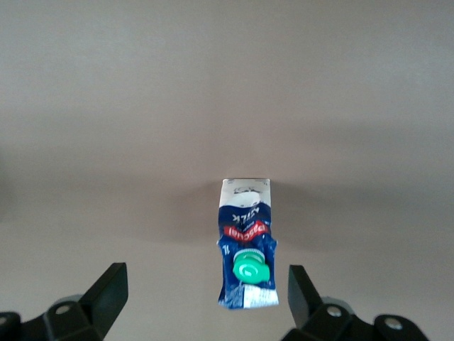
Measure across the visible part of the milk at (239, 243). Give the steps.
Physical span ≈ 5.7 cm
Edge pixels: (217, 244), (277, 243)
Apparent span = √((277 − 217)² + (244 − 243)²) = 60 px
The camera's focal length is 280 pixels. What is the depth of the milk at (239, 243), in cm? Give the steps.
Distance = focal length × physical span / apparent span = 280 × 5.7 / 60 = 26.6 cm
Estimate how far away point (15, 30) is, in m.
0.392
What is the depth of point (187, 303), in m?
0.523
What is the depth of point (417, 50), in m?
0.362
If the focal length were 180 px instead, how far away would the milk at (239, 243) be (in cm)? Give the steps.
Distance = focal length × physical span / apparent span = 180 × 5.7 / 60 = 17.1 cm
